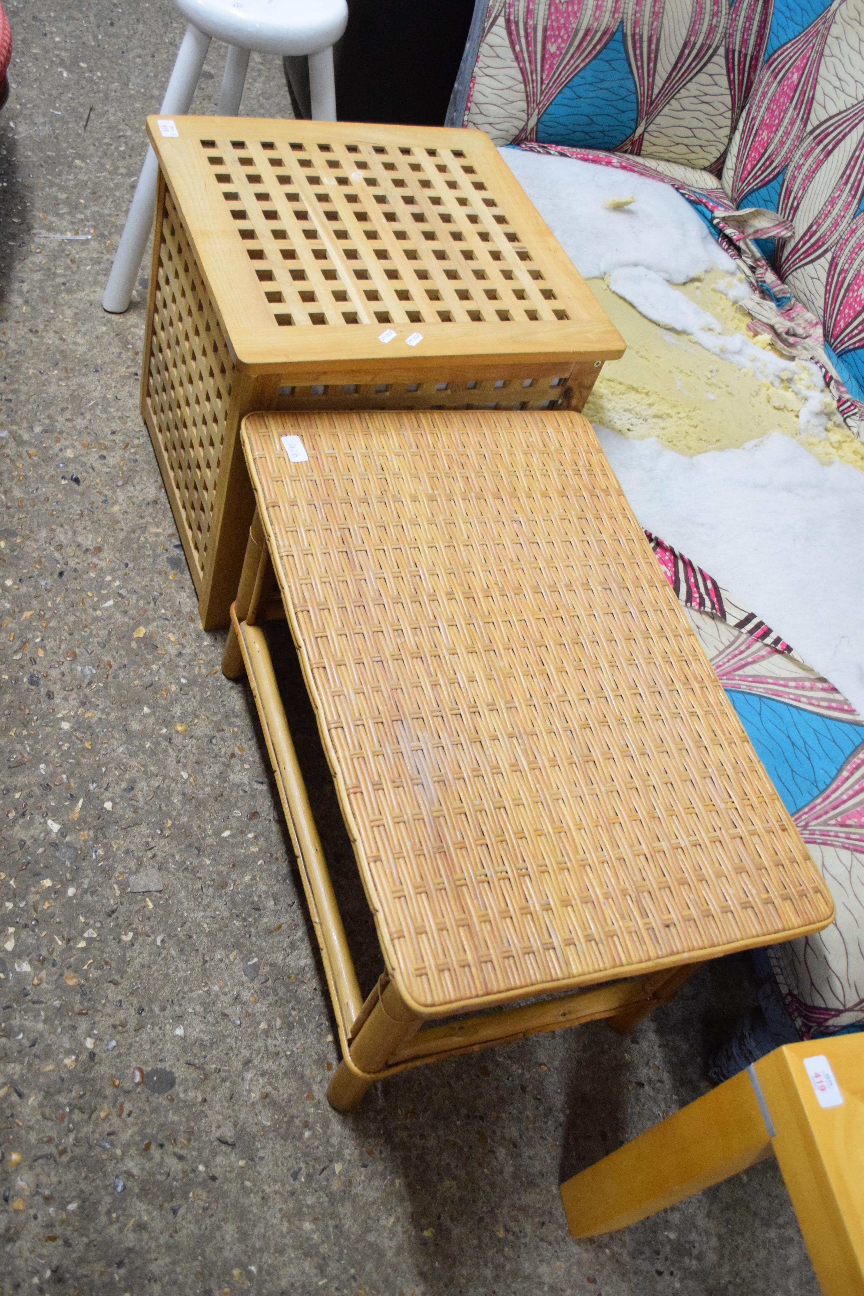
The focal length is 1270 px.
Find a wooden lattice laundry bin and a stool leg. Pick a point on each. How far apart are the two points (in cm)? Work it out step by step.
Wooden lattice laundry bin: pixel (339, 299), depth ≈ 145.7 cm
Stool leg: pixel (149, 176), depth ≈ 185.2 cm
Offset across the image ≈ 42.0 cm
Depth offset = 185.2 - 145.7 = 39.5 cm
Distance = sqrt(offset across the image^2 + depth offset^2) = sqrt(42.0^2 + 39.5^2) = 57.7 cm
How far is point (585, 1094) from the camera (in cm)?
155.6
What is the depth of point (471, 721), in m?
1.281
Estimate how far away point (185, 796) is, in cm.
163.6
